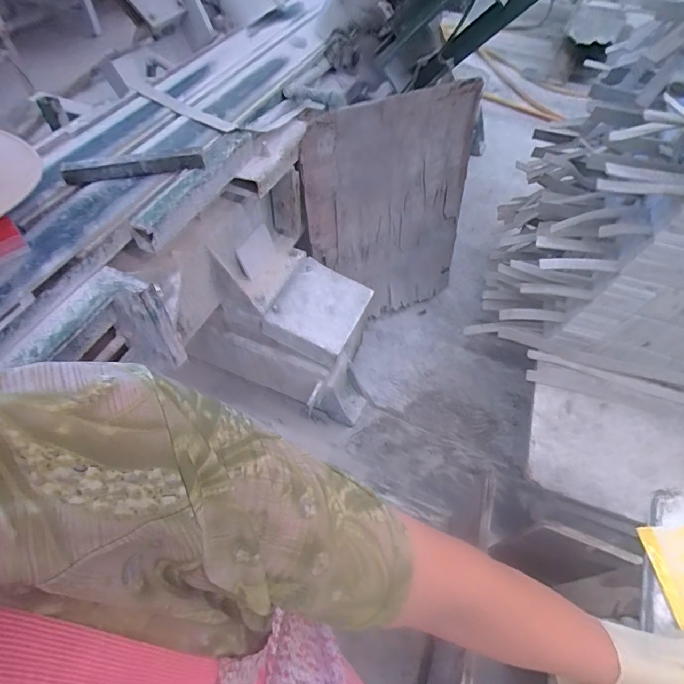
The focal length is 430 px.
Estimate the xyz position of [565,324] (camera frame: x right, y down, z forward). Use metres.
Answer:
(0.616, -0.048, 1.184)

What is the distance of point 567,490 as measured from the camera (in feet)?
3.40

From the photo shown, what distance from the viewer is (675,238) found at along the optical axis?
0.90 m

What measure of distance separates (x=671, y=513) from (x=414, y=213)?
1.15m

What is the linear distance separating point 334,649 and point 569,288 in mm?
1068

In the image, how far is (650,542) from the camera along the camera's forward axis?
0.45 m

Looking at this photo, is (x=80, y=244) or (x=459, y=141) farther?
(x=459, y=141)

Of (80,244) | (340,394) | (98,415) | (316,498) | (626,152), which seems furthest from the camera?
(340,394)

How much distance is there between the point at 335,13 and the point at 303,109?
1.289 feet

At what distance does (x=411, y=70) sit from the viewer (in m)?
1.21

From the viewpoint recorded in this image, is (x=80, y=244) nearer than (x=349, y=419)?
Yes

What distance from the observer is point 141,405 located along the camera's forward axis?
17.2 cm

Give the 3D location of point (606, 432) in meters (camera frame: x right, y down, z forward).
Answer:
(0.687, 0.236, 1.114)

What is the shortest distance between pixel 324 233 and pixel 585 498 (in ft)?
3.33

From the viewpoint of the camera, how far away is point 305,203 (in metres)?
1.25

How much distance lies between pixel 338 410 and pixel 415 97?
3.014 feet

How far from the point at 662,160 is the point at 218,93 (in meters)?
1.09

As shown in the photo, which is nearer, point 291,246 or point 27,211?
point 27,211

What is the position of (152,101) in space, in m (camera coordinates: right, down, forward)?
(-0.444, -0.566, 1.008)

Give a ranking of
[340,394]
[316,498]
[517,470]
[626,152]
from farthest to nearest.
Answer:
[340,394], [517,470], [626,152], [316,498]

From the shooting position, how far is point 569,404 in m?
1.17

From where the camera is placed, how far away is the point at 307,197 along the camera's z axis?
123.9 centimetres

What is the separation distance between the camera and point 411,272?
1.58 m
